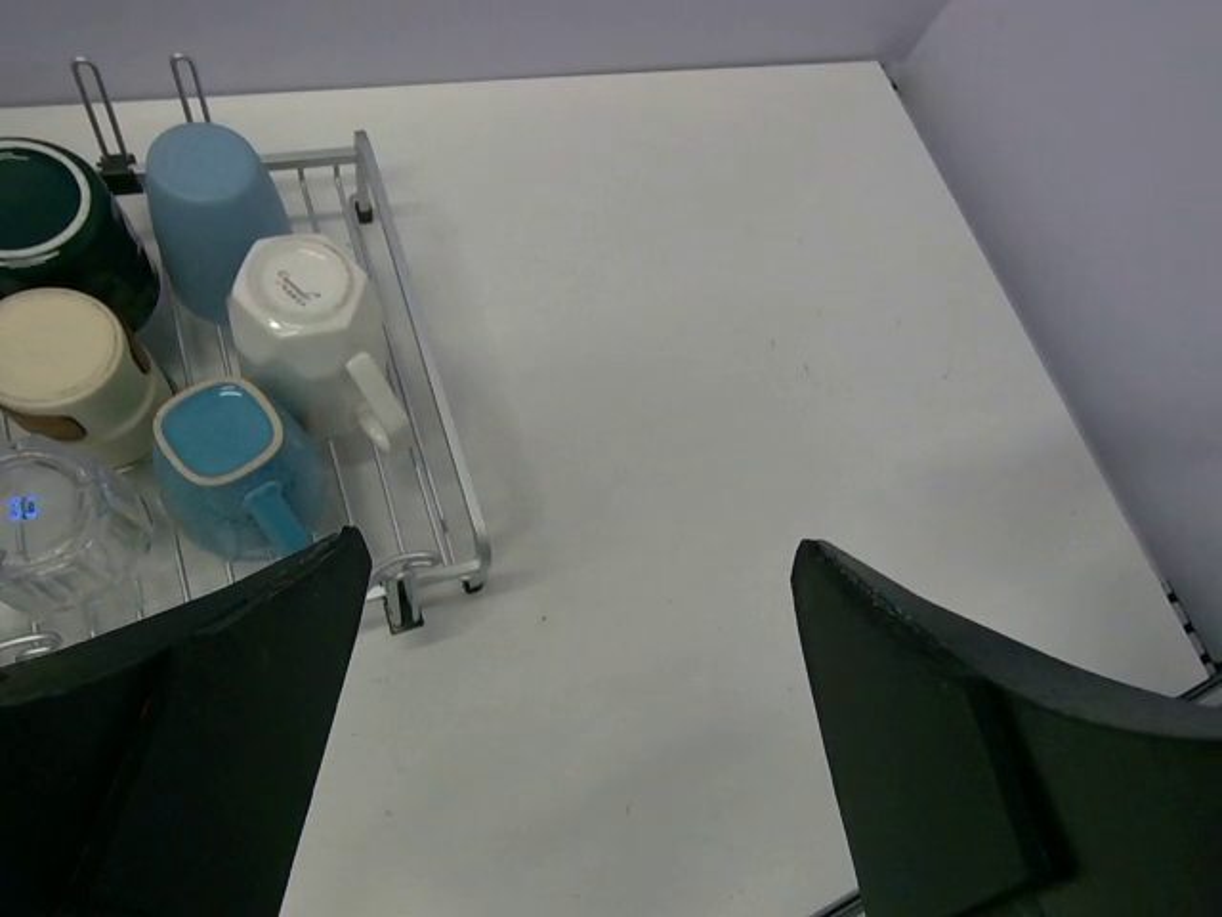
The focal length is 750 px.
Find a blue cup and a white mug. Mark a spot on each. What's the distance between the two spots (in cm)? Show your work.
Blue cup: pixel (214, 199), depth: about 37.8 cm
White mug: pixel (302, 304), depth: about 36.3 cm
Gap across the image: about 7.7 cm
Depth gap = 37.8 - 36.3 = 1.5 cm
Total distance = sqrt(gap across the image^2 + depth gap^2) = sqrt(7.7^2 + 1.5^2) = 7.8 cm
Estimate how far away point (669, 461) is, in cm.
57.4
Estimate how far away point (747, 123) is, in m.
0.72
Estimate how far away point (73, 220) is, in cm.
37.3
